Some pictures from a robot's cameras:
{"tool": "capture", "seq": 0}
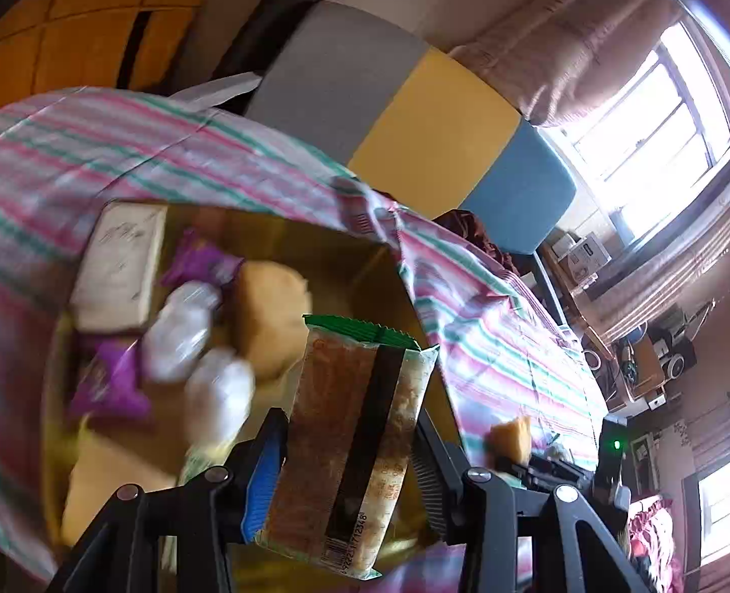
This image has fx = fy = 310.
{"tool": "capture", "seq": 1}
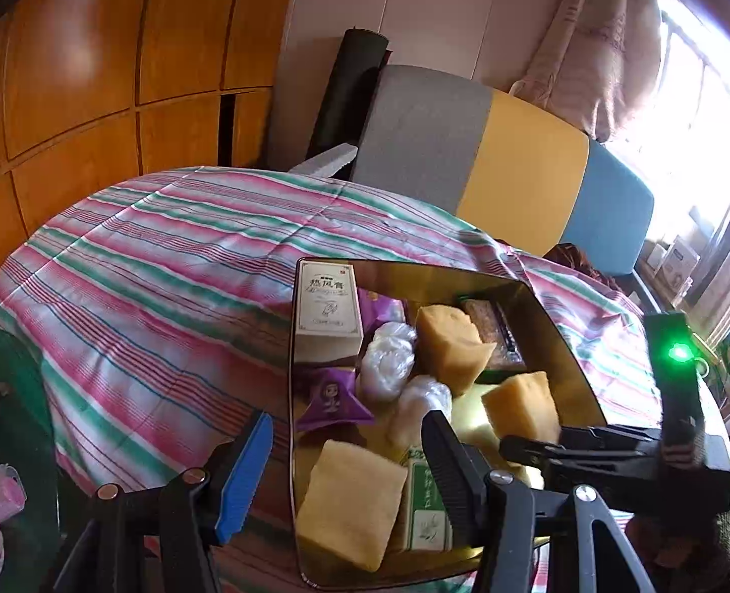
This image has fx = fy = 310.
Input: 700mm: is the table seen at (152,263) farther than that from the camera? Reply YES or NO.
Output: NO
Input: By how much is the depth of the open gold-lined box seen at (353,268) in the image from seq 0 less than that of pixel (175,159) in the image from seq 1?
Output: 436mm
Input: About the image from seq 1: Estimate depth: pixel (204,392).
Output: 215mm
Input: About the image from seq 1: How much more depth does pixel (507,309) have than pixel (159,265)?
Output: 49mm
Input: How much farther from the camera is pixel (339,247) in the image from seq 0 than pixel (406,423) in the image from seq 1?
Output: 107mm
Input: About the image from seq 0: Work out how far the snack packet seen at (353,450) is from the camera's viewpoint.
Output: 96mm
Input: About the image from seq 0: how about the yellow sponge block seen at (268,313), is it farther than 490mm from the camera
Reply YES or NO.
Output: NO
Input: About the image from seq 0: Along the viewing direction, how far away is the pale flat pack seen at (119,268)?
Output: 152mm
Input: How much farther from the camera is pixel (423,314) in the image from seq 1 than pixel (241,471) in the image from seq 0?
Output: 213mm
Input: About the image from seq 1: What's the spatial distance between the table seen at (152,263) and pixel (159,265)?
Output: 14mm
